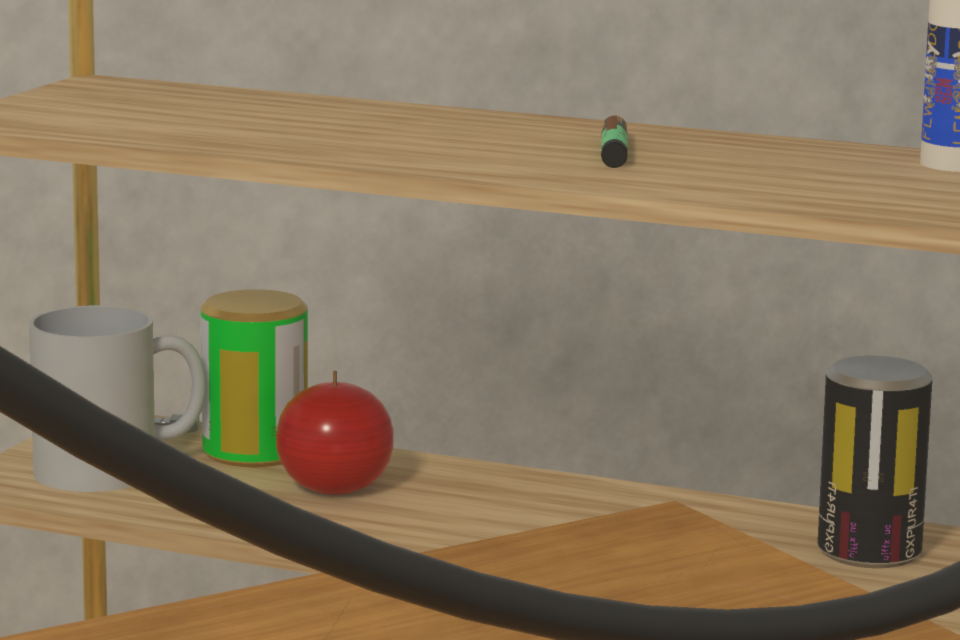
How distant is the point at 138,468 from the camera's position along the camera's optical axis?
51.1 centimetres

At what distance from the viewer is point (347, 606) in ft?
3.727

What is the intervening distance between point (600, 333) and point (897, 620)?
263.1 centimetres

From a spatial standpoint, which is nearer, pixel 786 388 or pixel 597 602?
pixel 597 602

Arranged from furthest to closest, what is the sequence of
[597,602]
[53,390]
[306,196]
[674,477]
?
1. [674,477]
2. [306,196]
3. [597,602]
4. [53,390]

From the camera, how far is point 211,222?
9.987 ft

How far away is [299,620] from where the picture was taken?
3.674ft

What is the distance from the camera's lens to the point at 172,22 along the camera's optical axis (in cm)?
296.9

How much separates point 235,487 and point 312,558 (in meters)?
0.025

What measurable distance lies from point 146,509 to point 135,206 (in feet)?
4.121

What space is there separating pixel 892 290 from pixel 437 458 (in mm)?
1630

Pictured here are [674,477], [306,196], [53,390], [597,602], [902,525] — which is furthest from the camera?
[674,477]

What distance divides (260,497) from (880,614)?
0.180 metres

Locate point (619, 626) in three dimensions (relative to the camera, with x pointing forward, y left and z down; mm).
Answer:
(593, -31, 67)

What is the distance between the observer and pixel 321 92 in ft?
10.030

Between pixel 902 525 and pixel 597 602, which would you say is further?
pixel 902 525

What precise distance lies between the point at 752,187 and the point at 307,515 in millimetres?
1087

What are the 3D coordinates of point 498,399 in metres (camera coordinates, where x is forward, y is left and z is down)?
(3.243, -0.022, 0.095)

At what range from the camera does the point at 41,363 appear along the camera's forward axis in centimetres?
180.6

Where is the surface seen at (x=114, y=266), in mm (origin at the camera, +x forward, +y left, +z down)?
(3012, 406, -59)

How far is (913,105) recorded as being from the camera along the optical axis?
337.0cm

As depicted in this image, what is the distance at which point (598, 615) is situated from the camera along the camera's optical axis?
58.9 cm
